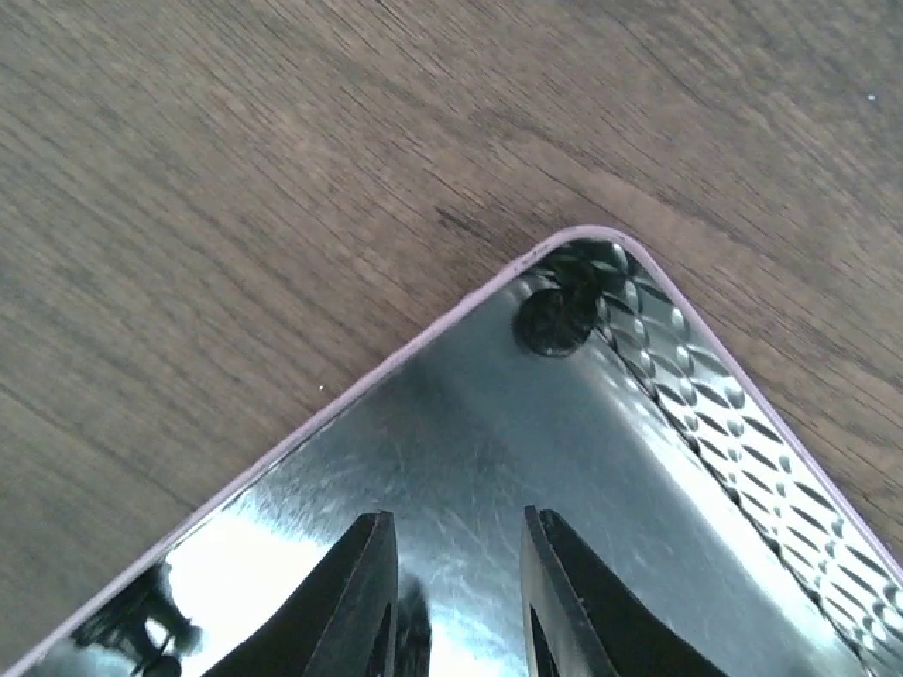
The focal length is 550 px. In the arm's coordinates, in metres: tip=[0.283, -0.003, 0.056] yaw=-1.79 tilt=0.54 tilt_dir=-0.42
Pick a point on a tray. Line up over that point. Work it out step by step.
Tray: at (622, 422)
Spot straight below the gripper: (439, 497)
Gap right in the picture ~ 0.048 m
Gap up in the picture ~ 0.018 m
Picture right, in the arm's axes = (cos(yaw), sin(yaw)) = (cos(-1.79), sin(-1.79)) = (-0.217, -0.976)
Picture up, in the arm's axes = (-sin(yaw), cos(yaw)) = (0.976, -0.217)
Move = gap right * picture right + gap up * picture up = 0.048 * (-0.217, -0.976) + 0.018 * (0.976, -0.217) = (0.007, -0.051) m
New position = tip + move = (0.283, -0.003) + (0.007, -0.051) = (0.290, -0.054) m
Distance to move = sqrt(0.007**2 + (-0.051)**2) = 0.051 m
Already lined up (within 0.02 m)? 0.051 >= 0.02, so no
